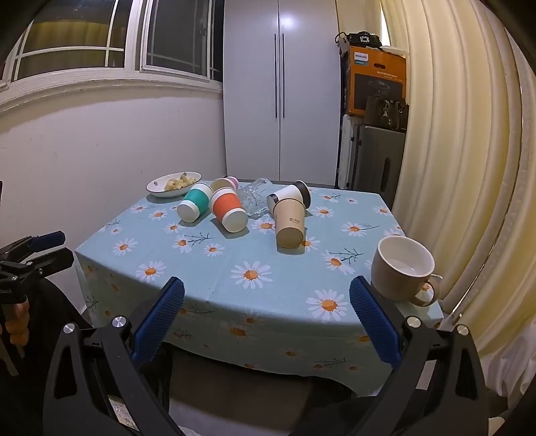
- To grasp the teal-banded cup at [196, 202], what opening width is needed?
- ~6.1 centimetres
